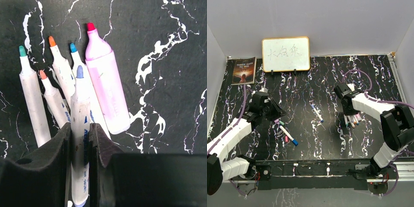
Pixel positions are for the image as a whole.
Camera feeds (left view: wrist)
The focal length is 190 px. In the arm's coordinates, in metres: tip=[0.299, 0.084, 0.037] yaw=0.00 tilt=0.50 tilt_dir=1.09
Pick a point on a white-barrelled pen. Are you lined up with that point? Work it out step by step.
White-barrelled pen: at (80, 108)
Where the gripper would land: (75, 112)
Offset right in the image ≈ -0.006 m (measured in the arm's xy plane; from this camera angle, the point appears right of the landing spot)
Offset up in the image ≈ 0.029 m
Image right, in the arm's axes = (cos(yaw), sin(yaw)) = (cos(0.00), sin(0.00)) = (1.000, 0.000)
Image up, in the arm's axes = (-sin(yaw), cos(yaw)) = (0.000, 1.000)
Move = offset right × image right + offset up × image up = -0.006 × (1.000, 0.000) + 0.029 × (0.000, 1.000) = (-0.006, 0.029) m
Goal = tip + move = (0.299, 0.084) + (-0.006, 0.029) = (0.293, 0.113) m
Distance to move = √((-0.006)² + 0.029²) = 0.030 m
Lined up (within 0.02 m)? 0.030 ≥ 0.02, so no
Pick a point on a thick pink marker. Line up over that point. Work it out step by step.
Thick pink marker: at (104, 84)
Where the gripper would land: (75, 112)
Offset right in the image ≈ 0.023 m
Offset up in the image ≈ 0.029 m
Image right, in the arm's axes = (cos(yaw), sin(yaw)) = (cos(0.00), sin(0.00)) = (1.000, 0.000)
Image up, in the arm's axes = (-sin(yaw), cos(yaw)) = (0.000, 1.000)
Move = offset right × image right + offset up × image up = 0.023 × (1.000, 0.000) + 0.029 × (0.000, 1.000) = (0.023, 0.029) m
Goal = tip + move = (0.299, 0.084) + (0.023, 0.029) = (0.322, 0.113) m
Distance to move = √(0.023² + 0.029²) = 0.037 m
Lined up before moving (within 0.02 m)? 0.037 ≥ 0.02, so no
